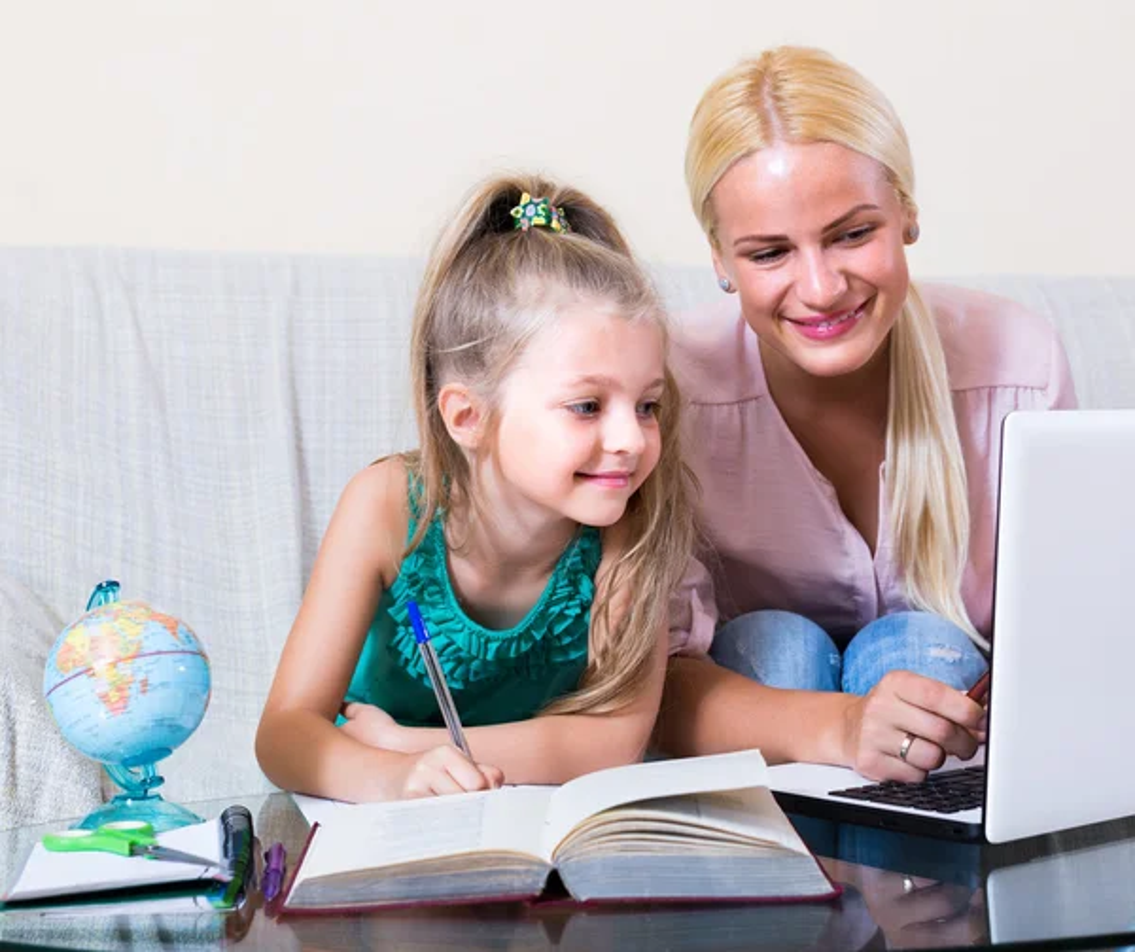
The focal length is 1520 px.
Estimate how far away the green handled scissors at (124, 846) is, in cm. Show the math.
Edges: (42, 842), (221, 862)
Physical size across the line of sight ≈ 10.5 cm
Apparent size = √((221 - 42)² + (862 - 842)²) = 180 px
Depth = focal length × physical size / apparent size = 1520 × 10.5 / 180 = 88.7 cm
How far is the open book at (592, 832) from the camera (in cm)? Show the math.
Edges: (284, 898), (833, 884)
Physical size across the line of sight ≈ 28.6 cm
Apparent size = √((833 - 284)² + (898 - 884)²) = 549 px
Depth = focal length × physical size / apparent size = 1520 × 28.6 / 549 = 79.2 cm
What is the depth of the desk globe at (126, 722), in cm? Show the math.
Edges: (114, 580), (114, 822)
Physical size across the line of sight ≈ 16.5 cm
Apparent size = 822 - 580 = 242 px
Depth = focal length × physical size / apparent size = 1520 × 16.5 / 242 = 103.6 cm
